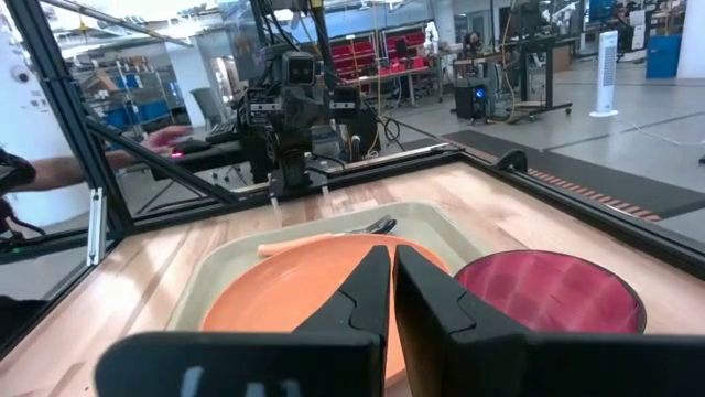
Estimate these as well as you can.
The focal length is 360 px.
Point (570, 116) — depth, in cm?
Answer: Looks like 403 cm.
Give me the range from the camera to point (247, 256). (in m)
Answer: Roughly 0.52 m.
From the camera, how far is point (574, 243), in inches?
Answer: 17 in.
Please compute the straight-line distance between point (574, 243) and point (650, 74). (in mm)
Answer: The distance is about 5619 mm.
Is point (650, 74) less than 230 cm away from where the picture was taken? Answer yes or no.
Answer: no
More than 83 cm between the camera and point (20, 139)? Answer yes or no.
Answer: yes
